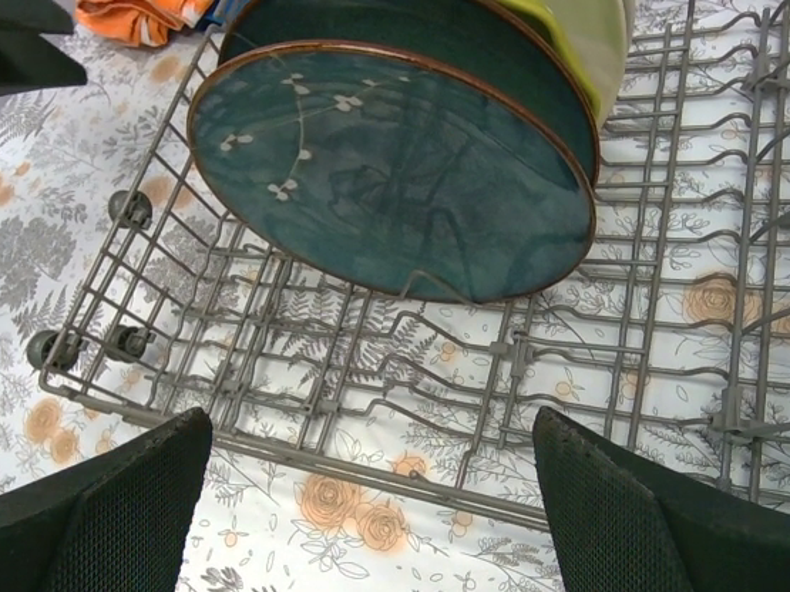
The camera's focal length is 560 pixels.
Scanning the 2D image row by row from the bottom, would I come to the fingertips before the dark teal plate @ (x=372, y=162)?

yes

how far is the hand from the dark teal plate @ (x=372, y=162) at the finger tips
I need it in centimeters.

around 15.9 centimeters

